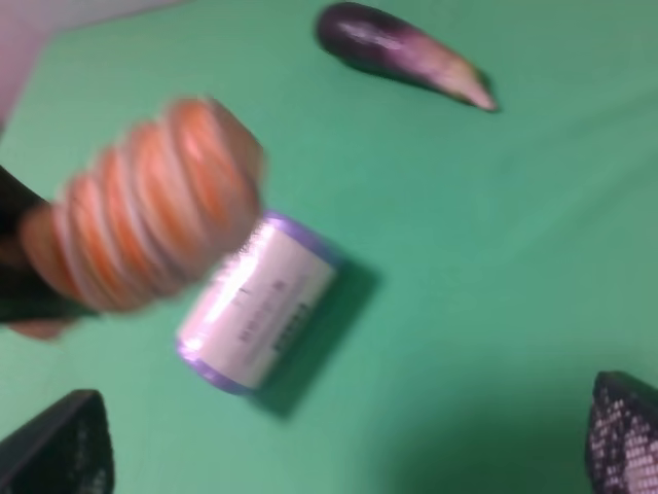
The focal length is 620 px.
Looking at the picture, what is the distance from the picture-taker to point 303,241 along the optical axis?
1.291 feet

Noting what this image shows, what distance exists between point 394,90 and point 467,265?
0.166 metres

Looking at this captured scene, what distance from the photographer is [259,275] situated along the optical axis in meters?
0.392

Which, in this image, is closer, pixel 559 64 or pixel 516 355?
pixel 516 355

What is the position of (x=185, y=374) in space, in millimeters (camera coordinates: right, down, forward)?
(-109, 94, 472)

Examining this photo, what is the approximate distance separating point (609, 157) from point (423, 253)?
0.124 metres

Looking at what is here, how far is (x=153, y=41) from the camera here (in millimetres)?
698

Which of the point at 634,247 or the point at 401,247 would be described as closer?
the point at 634,247

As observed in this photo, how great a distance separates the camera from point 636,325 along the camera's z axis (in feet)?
1.074

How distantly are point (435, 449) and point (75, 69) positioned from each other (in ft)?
2.107

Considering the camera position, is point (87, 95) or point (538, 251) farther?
point (87, 95)

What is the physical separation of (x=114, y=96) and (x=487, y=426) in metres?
0.545

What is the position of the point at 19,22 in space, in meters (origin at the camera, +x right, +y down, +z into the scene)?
(-0.414, -0.302, 0.841)

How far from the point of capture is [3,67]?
0.961 m

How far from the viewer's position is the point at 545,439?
1.070ft

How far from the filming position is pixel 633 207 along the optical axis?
1.163 ft

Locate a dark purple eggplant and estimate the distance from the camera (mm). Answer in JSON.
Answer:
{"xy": [401, 50], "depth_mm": 454}

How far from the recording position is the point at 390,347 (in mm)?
393

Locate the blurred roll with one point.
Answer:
(154, 216)
